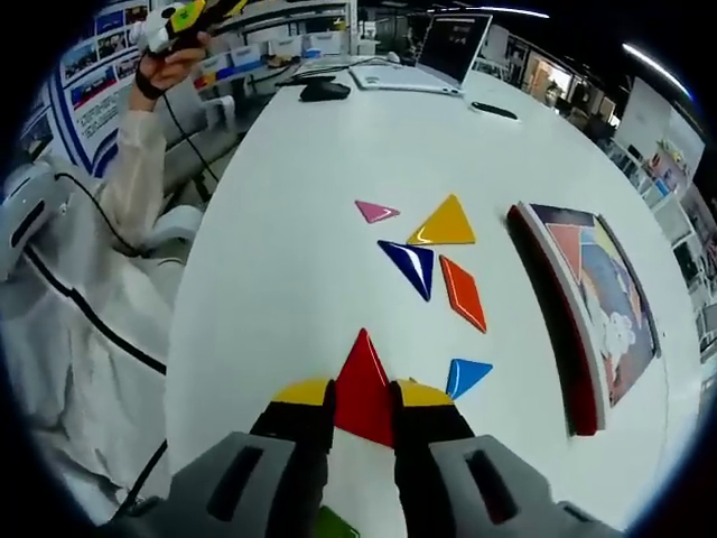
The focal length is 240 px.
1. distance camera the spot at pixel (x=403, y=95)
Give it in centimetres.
Approx. 38.0 centimetres.
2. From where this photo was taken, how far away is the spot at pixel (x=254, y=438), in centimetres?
Approx. 5.6 centimetres.
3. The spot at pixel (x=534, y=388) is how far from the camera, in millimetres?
Approx. 111 millimetres.
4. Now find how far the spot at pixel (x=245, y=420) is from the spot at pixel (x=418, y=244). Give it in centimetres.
Approx. 16.7 centimetres.
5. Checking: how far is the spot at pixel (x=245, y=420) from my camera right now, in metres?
Approx. 0.106 metres.
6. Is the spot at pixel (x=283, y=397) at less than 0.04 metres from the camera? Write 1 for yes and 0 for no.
0
